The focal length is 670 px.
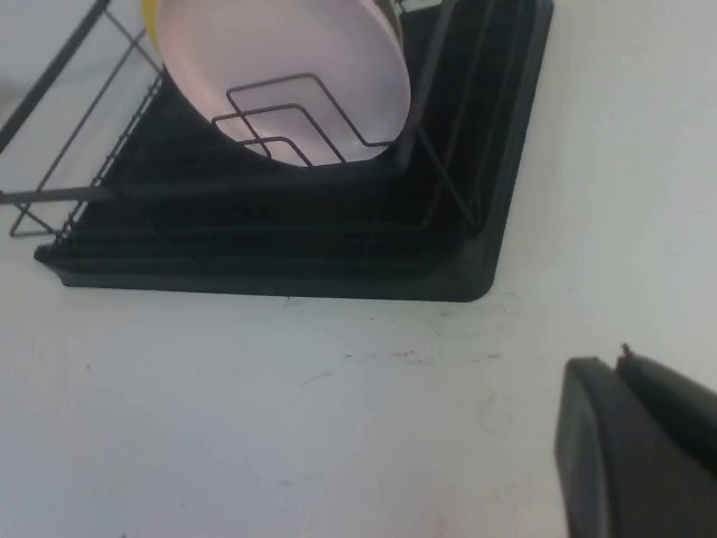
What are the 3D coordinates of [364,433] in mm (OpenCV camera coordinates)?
(9, 95, 411)

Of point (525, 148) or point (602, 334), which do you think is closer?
point (602, 334)

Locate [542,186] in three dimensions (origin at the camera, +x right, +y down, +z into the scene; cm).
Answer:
(13.0, -6.1, 45.8)

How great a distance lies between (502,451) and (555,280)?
0.363 feet

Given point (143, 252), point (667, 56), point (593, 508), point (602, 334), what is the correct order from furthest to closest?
point (143, 252)
point (667, 56)
point (602, 334)
point (593, 508)

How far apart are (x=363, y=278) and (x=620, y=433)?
0.363 meters

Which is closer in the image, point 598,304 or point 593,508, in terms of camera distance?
point 593,508

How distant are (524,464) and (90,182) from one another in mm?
591

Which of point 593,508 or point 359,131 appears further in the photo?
point 359,131

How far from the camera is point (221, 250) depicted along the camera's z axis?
526mm

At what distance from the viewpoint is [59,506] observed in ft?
1.621

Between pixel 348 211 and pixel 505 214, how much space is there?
11.1cm

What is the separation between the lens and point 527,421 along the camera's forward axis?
0.369 metres

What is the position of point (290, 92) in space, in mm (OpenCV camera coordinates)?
(-43, -136, 501)

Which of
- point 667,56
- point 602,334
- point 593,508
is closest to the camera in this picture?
point 593,508

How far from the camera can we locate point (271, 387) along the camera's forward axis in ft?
1.528

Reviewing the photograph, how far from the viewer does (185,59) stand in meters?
0.494

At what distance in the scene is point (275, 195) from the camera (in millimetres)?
543

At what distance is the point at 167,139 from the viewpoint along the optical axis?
2.319 ft

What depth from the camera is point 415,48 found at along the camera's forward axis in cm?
58.1

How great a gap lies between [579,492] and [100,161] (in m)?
0.760

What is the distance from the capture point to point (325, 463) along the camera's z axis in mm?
412

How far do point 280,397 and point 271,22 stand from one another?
0.256 meters
